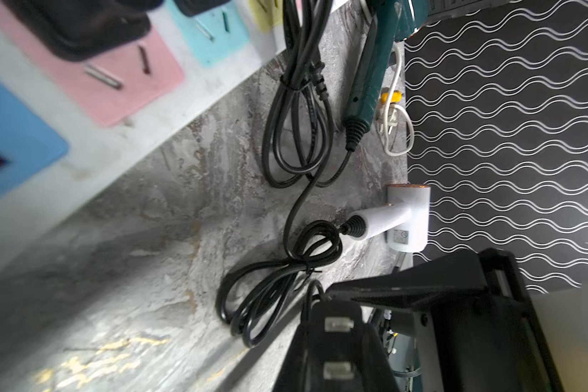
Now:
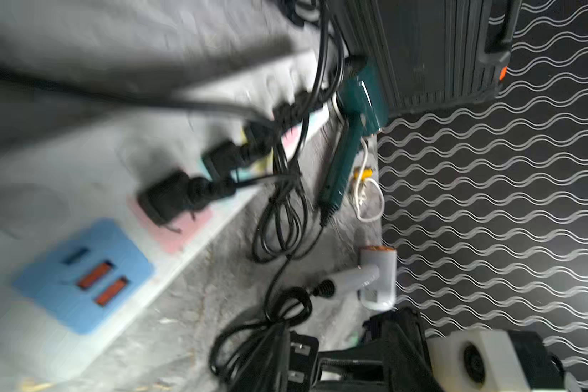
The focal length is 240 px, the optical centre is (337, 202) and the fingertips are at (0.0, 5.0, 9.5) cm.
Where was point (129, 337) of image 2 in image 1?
[79, 276]
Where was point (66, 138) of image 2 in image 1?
out of view
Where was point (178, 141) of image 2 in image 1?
out of view
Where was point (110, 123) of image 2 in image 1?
out of view
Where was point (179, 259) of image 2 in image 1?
[130, 142]
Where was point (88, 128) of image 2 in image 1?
out of view
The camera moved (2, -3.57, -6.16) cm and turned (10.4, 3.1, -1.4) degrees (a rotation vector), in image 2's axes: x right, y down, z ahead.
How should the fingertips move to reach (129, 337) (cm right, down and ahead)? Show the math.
Match in image 1: (79, 276)
Lens distortion: small
Corrected for the turn = (79, 276) rotated by (-10.4, -3.1, 1.4) degrees = (24, 326)
Parallax in x = 24 - 129 = -105 px
Pixels from centre = 24 - 337 = -313 px
Depth = (focal length · move right - pixels from centre · move ahead) / parallax = (240 · 2 - (-313) · (-6.16)) / (-105) = (480 - 1928.08) / (-105) = -1448.08 / (-105) = 13.8 cm
Right of the camera ≈ -12.0 cm
Down from the camera ≈ 7.3 cm
From the fingertips = (right, down, depth) - fingertips = (-12.0, 7.3, 13.8) - (0.0, 5.0, 9.5) = (-12.0, 2.3, 4.3) cm
If I closed now, would that point be between the fingertips? no
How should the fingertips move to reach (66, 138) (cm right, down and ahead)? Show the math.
Match in image 1: out of view, so can't triangulate
Depth ≈ 9.2 cm
Right of the camera ≈ -10.5 cm
Down from the camera ≈ -2.3 cm
From the fingertips = (right, down, depth) - fingertips = (-10.5, -2.3, 9.2) - (0.0, 5.0, 9.5) = (-10.5, -7.3, -0.3) cm
If I closed now, would that point be between the fingertips? no
